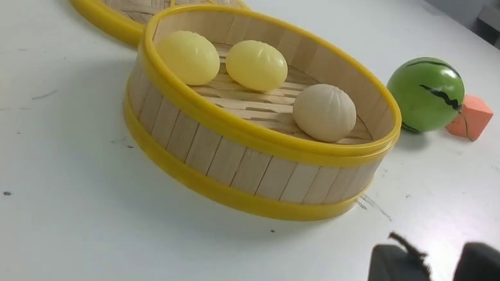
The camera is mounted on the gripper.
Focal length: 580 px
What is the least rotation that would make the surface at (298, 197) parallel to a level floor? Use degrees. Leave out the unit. 89
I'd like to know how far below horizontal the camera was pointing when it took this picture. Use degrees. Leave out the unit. 30
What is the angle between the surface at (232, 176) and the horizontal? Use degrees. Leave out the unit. 89
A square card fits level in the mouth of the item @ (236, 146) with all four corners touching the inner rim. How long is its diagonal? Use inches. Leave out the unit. 8.0
